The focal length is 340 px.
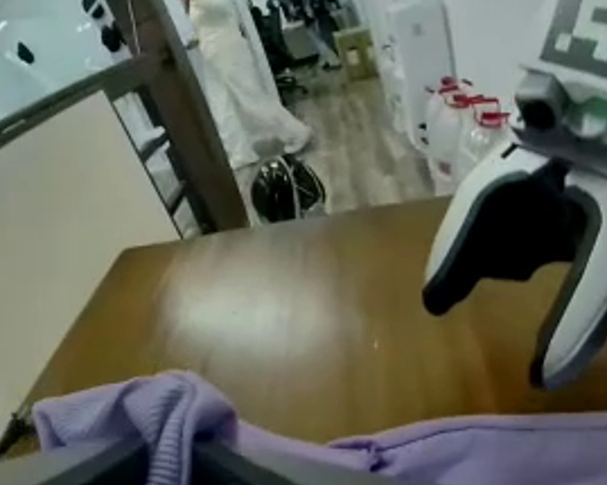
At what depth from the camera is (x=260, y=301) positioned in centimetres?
36.2

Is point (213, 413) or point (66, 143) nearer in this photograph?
point (213, 413)

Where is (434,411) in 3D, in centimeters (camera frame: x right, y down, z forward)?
(10.0, 11.6, 24.1)

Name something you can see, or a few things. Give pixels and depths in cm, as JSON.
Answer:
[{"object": "ribbed sleeve cuff", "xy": [163, 425], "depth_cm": 9.1}]

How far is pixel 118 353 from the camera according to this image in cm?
32.5

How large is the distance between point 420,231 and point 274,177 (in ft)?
3.974

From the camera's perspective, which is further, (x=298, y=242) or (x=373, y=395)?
(x=298, y=242)

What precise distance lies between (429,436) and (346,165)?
2.213 meters

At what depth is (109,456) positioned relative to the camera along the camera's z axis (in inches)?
2.73

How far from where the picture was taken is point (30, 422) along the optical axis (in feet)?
0.794

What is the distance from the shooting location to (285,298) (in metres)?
0.359

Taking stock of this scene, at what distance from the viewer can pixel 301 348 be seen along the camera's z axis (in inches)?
11.99

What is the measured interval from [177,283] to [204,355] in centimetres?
13.6

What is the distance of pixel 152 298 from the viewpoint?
39.6 centimetres

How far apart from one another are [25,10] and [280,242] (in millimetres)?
3781

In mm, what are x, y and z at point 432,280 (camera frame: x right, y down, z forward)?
(75, 21, 210)

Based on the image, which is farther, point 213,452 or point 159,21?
point 159,21

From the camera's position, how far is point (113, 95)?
0.654 m
